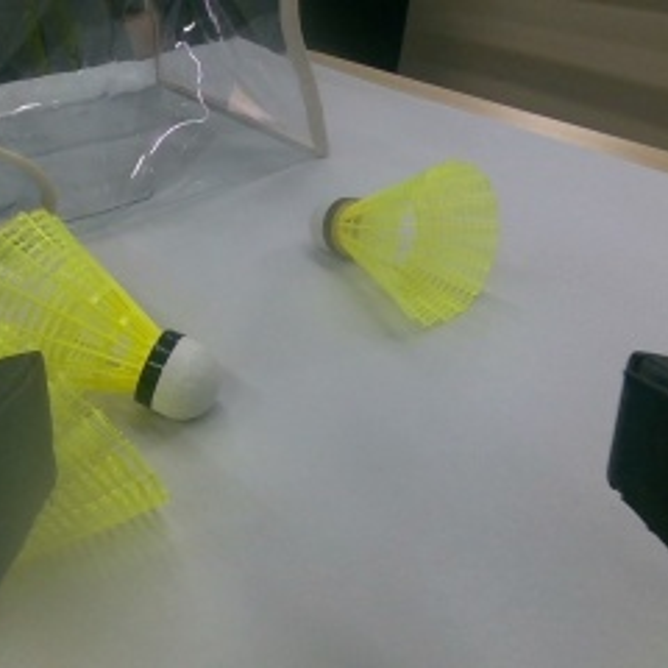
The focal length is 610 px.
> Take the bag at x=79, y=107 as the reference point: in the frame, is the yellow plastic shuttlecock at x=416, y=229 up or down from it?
down
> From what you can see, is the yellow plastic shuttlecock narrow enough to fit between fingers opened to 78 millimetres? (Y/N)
Y
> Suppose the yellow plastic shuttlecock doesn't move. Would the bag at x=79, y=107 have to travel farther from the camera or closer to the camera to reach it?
closer
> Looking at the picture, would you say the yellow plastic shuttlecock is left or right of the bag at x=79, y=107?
right
